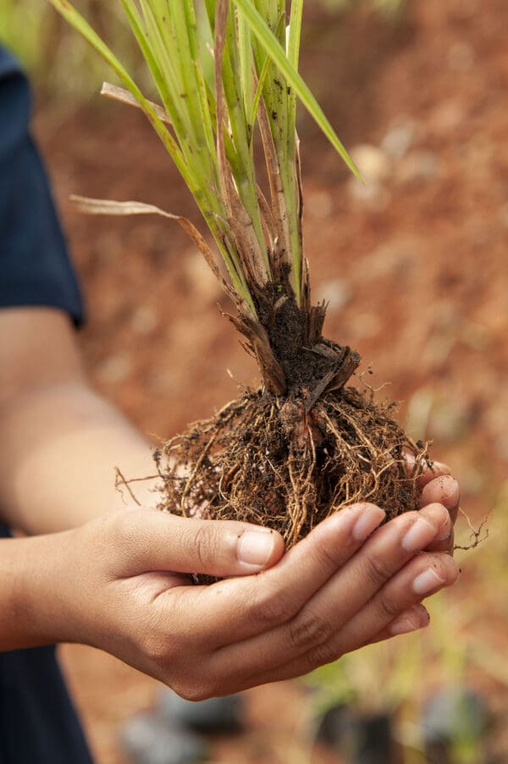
From the camera, how far is the clump of soil?
Roughly 48.9 centimetres.
Hey, how wide's the clump of soil?
I'd estimate 9.3 centimetres.
